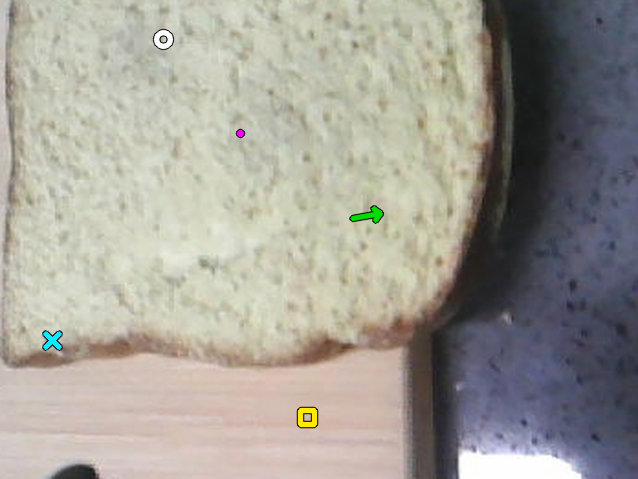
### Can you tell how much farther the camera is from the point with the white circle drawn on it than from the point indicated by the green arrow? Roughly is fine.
4 cm

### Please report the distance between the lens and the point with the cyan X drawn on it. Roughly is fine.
25 cm

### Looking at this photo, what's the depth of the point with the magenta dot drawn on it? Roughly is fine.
22 cm

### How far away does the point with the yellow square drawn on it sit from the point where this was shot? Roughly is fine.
23 cm

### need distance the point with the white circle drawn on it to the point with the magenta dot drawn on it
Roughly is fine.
4 cm

